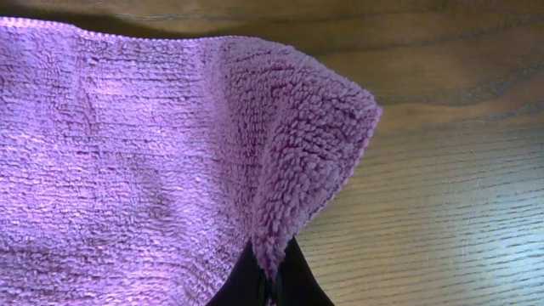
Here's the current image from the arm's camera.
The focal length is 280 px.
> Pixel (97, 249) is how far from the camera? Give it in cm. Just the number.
13.4
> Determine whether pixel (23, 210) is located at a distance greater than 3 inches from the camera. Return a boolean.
True
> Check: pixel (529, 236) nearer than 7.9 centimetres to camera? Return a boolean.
False
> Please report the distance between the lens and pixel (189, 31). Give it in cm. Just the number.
13.8
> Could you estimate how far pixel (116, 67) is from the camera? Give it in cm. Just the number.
12.6
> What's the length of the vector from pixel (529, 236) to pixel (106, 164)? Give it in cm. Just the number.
26.2
